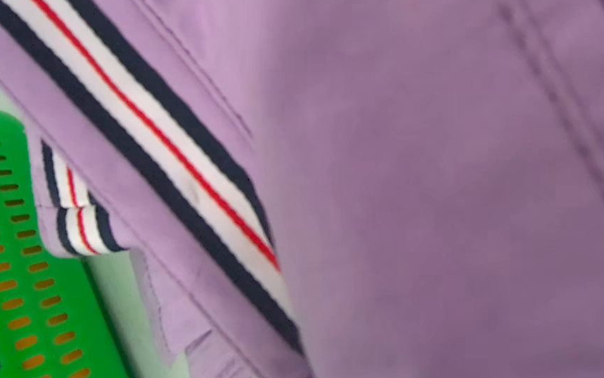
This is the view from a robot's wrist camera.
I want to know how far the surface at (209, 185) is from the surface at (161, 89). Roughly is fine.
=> 2 centimeters
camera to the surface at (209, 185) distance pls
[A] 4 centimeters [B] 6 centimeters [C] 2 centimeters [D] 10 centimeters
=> D
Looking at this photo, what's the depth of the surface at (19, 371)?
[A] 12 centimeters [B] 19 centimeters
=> B
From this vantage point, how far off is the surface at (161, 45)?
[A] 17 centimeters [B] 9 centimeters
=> B
